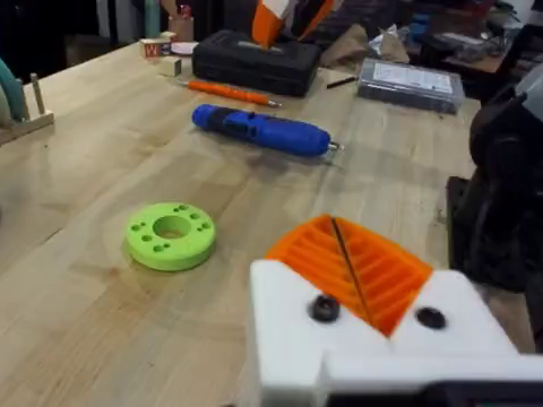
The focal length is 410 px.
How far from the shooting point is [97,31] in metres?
2.44

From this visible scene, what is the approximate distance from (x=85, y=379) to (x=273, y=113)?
535mm

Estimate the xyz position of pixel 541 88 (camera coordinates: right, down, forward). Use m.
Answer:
(0.222, -0.095, 0.365)

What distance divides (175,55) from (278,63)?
0.28 m

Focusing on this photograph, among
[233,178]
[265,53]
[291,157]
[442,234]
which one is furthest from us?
[265,53]

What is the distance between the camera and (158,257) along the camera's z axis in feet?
1.20

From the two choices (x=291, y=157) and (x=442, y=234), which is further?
(x=291, y=157)

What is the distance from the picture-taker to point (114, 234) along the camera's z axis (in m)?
0.41

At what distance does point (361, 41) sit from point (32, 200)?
150.0 cm

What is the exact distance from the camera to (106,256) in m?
0.38

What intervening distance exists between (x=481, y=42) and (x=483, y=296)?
50.87 inches

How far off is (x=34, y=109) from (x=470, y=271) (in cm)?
62.8

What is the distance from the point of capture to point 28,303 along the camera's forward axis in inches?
12.89

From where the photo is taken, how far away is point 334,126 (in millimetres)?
701

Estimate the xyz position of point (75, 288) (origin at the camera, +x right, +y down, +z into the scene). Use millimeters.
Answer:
(-172, 75, 347)

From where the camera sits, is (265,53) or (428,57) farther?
(428,57)

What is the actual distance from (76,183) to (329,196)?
0.31 metres

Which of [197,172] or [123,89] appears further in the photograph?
[123,89]

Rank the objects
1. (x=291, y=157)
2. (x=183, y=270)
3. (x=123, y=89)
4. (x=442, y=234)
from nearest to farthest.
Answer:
(x=183, y=270)
(x=442, y=234)
(x=291, y=157)
(x=123, y=89)

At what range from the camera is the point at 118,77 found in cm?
77.0

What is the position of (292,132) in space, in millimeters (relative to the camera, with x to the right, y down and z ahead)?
(28, -98, 577)

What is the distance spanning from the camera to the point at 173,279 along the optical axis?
0.37 meters

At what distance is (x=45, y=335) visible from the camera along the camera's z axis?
30.7 centimetres
